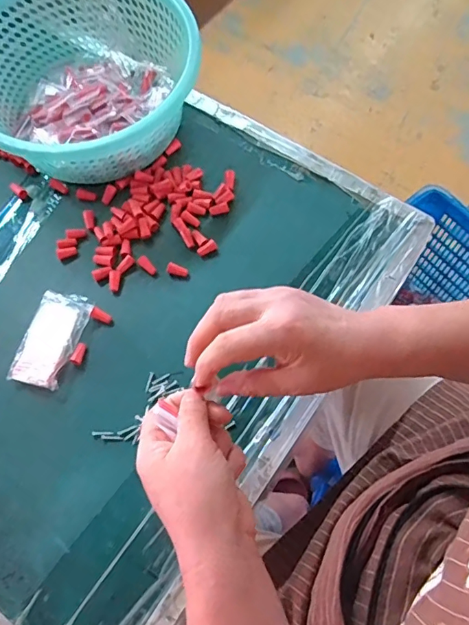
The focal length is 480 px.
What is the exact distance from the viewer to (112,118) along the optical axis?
57.0 centimetres

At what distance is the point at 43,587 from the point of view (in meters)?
0.424

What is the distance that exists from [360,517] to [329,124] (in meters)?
1.517

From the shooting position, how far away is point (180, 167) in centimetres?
59.6

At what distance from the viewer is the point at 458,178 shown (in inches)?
61.39

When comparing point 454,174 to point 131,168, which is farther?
point 454,174

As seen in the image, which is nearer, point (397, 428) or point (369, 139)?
point (397, 428)

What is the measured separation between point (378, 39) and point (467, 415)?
1.682 meters

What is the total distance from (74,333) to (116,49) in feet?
1.332

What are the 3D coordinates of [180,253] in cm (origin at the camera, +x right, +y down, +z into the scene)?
(-6.2, -6.6, 55.3)

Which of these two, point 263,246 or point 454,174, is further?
point 454,174

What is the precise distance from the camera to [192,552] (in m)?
0.283

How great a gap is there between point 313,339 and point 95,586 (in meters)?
0.306

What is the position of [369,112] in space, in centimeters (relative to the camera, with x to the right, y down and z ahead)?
(44.9, -66.3, 164.0)

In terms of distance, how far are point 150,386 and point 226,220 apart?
0.216m

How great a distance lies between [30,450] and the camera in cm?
47.4

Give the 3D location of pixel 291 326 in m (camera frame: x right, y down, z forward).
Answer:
(0.037, 0.010, 0.317)

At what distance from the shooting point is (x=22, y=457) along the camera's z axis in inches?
18.56

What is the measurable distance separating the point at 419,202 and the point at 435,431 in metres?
0.752

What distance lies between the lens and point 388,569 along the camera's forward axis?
320 millimetres

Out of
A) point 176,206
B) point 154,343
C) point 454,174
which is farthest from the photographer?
point 454,174

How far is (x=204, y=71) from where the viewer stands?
68.84 inches

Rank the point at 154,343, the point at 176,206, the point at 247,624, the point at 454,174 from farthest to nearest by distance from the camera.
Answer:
the point at 454,174
the point at 176,206
the point at 154,343
the point at 247,624
